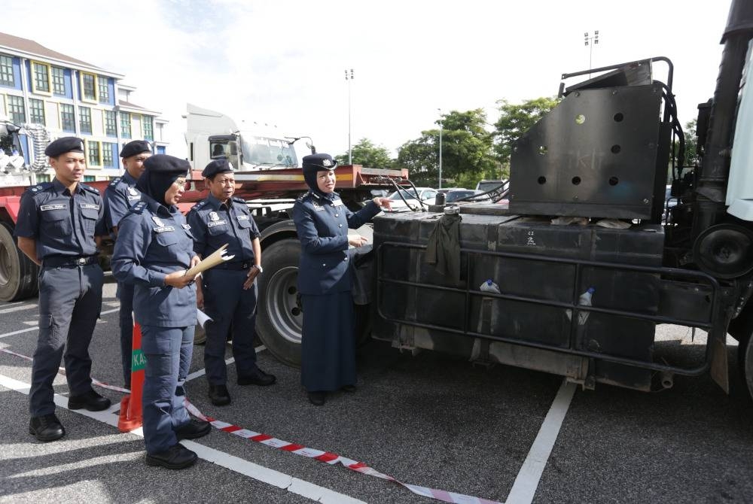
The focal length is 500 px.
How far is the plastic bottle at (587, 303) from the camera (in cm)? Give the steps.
Edges: (588, 288), (581, 325)
True span ≈ 22.7 cm
Span in pixels = √((588 − 581)² + (325 − 288)²) = 38 px
Distance from the camera = focal length × true span / span in pixels = 500 × 22.7 / 38 = 298.7 cm
